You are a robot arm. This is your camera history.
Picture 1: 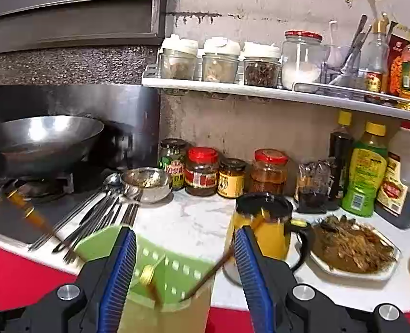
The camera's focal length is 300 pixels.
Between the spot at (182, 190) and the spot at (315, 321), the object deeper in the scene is the spot at (182, 190).
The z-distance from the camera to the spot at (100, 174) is 80cm.
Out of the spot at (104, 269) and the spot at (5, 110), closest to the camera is the spot at (104, 269).
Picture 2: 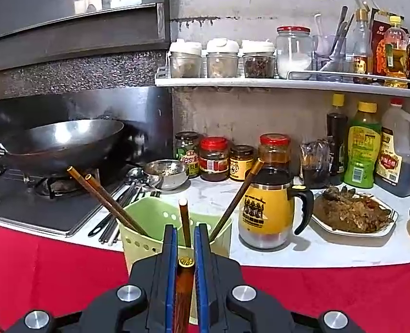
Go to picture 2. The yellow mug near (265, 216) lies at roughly 49cm from the camera.
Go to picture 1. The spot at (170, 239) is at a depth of 56cm.
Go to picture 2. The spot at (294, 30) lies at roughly 64cm from the camera.
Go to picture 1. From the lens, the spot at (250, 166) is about 78cm away.
